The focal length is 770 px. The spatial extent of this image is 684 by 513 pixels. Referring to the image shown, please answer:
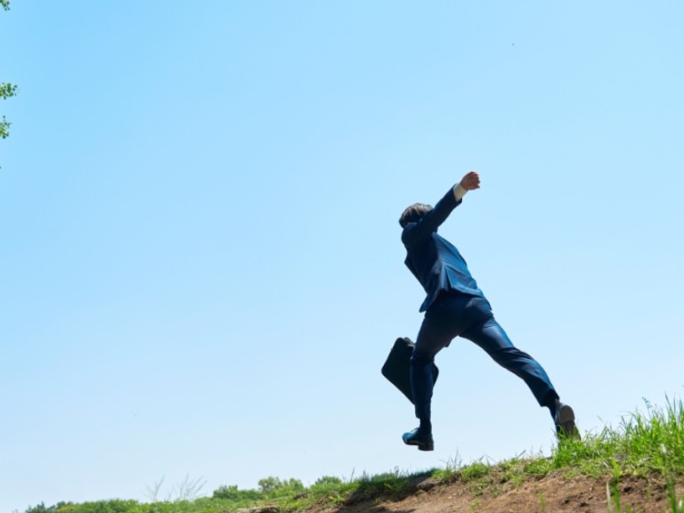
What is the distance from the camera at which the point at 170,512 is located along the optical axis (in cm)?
825

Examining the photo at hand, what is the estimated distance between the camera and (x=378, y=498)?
271 inches

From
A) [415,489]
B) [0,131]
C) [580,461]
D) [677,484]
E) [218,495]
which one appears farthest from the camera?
[0,131]

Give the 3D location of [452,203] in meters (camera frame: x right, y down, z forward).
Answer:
(0.97, -0.46, 6.65)

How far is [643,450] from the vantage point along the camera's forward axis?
5.14m

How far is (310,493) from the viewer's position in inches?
307

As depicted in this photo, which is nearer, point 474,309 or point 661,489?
point 661,489

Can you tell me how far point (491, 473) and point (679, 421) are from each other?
175 centimetres

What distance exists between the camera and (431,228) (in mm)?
6876

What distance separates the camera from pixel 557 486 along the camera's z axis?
5.31 m

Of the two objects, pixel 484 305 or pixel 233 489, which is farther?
pixel 233 489

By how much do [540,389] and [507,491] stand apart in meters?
1.09

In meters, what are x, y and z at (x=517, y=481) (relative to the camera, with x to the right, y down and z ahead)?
(1.34, 1.72, 5.79)

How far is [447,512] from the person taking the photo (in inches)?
226

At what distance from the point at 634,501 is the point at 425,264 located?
3074 millimetres

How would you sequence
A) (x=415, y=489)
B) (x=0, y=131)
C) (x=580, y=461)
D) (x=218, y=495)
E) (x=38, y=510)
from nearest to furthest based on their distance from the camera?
(x=580, y=461) < (x=415, y=489) < (x=218, y=495) < (x=38, y=510) < (x=0, y=131)

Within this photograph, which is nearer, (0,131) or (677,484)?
(677,484)

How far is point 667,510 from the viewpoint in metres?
3.56

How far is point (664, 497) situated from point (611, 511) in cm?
32

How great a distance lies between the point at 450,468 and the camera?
680 cm

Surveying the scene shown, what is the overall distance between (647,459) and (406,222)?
3.24 meters

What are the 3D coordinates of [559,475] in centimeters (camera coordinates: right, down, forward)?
(161, 161, 558)

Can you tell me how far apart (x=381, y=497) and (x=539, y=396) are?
5.56ft
